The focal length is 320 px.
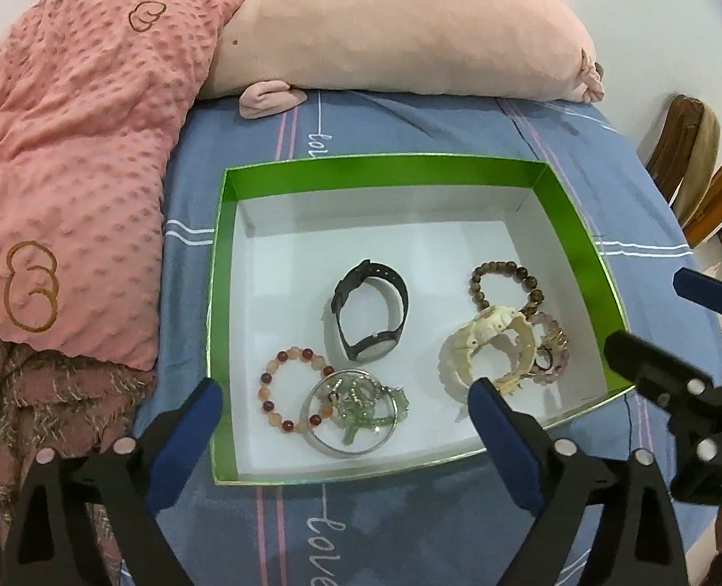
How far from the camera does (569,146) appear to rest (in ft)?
1.25

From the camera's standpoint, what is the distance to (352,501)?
187 millimetres

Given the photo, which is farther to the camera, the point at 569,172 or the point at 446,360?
the point at 569,172

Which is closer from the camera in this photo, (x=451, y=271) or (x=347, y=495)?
(x=347, y=495)

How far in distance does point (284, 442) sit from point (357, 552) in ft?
0.32

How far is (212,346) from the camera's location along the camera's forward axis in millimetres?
157

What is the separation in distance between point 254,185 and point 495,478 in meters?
0.29

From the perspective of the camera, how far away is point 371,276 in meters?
0.25

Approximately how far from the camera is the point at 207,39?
265mm

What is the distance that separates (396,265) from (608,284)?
0.581 feet

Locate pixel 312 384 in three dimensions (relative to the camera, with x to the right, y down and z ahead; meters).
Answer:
(-0.034, 0.065, 0.219)

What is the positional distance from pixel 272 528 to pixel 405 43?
49.7cm

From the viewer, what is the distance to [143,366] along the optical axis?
0.20 metres

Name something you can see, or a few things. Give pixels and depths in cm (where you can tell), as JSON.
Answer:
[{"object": "red-and-peach bead bracelet", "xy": [267, 378]}, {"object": "black watch", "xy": [370, 320], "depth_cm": 24.3}, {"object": "pink dotted blanket", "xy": [58, 143]}, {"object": "long pink plush pillow", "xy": [396, 34], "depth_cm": 29.3}, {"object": "pink bead bracelet", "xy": [552, 372]}, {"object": "blue striped sheet", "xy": [396, 533], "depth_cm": 17.7}]

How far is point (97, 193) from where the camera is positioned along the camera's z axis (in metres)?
0.18

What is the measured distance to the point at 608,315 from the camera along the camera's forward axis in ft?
0.63

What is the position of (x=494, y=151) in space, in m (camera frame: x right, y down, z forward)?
(0.167, -0.174, 0.346)

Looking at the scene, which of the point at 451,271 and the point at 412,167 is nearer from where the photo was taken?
the point at 412,167
